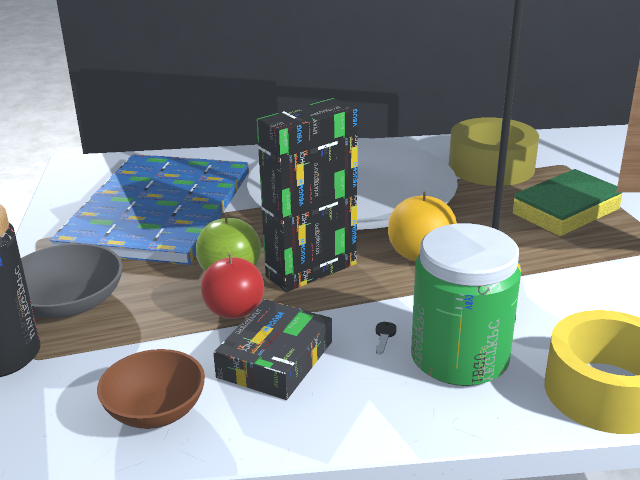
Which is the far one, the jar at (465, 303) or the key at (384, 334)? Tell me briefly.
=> That would be the key.
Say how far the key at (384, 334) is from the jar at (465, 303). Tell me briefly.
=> Looks like 0.129 metres.
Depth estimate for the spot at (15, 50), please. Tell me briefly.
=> Approximately 3.717 metres.
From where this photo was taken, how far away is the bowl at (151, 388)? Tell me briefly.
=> Estimated at 0.702 metres.
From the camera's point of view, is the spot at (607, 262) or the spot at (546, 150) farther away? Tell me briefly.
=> The spot at (546, 150).
